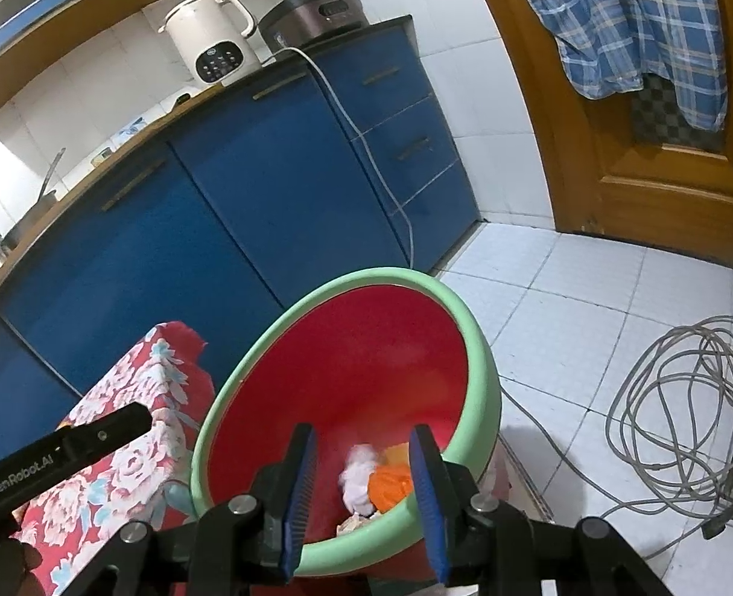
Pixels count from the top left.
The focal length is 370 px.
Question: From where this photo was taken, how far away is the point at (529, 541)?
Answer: approx. 58 mm

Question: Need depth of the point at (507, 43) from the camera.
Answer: approx. 741 mm

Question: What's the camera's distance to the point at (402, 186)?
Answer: approx. 1019 mm

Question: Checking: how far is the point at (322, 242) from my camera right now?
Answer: approx. 886 mm

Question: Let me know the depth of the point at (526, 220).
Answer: approx. 1176 mm

